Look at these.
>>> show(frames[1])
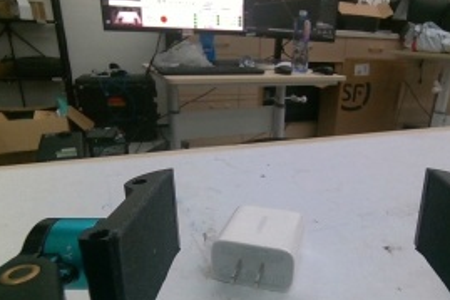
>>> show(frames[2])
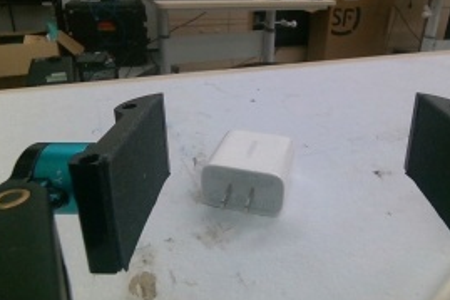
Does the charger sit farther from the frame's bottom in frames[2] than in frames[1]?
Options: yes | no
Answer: yes
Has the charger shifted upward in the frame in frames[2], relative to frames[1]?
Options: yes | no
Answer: yes
